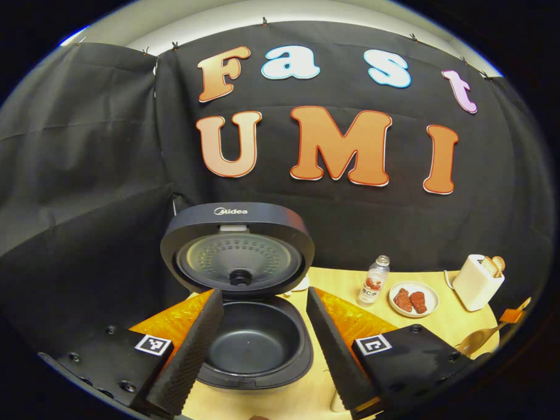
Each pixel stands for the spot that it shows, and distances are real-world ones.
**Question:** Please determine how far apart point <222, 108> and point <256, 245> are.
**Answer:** It's about 80.5 cm.

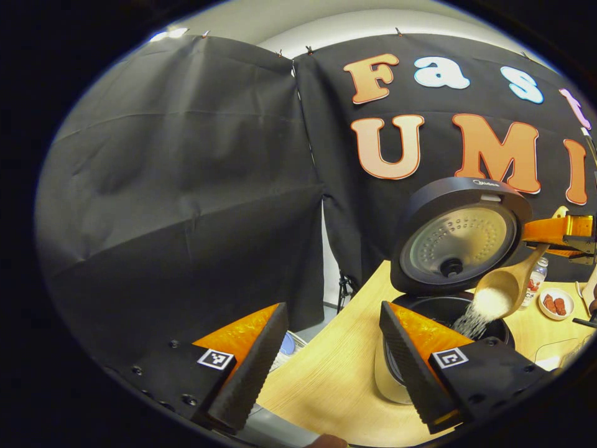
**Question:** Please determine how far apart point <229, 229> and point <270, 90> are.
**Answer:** It's about 80.3 cm.

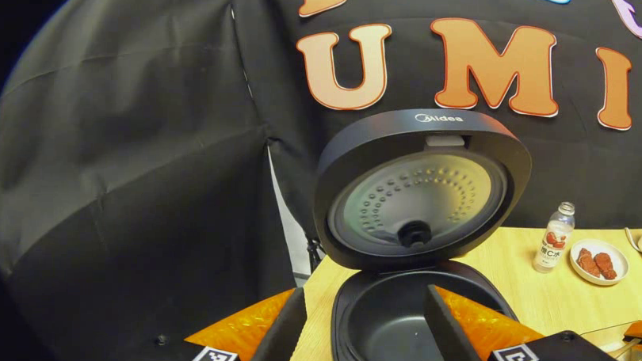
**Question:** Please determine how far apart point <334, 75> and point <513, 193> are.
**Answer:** It's about 76.1 cm.

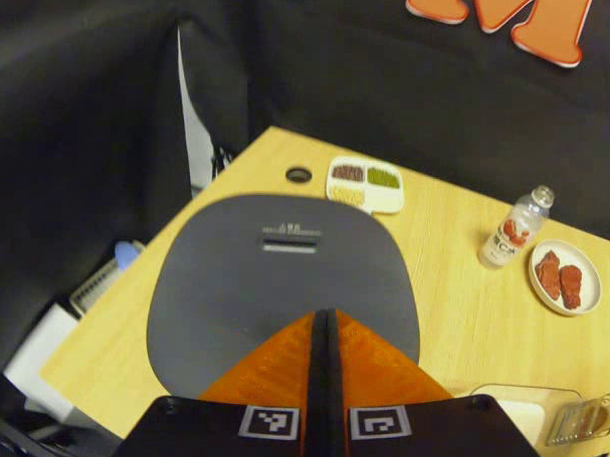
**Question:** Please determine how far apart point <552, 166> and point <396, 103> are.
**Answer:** It's about 41.0 cm.

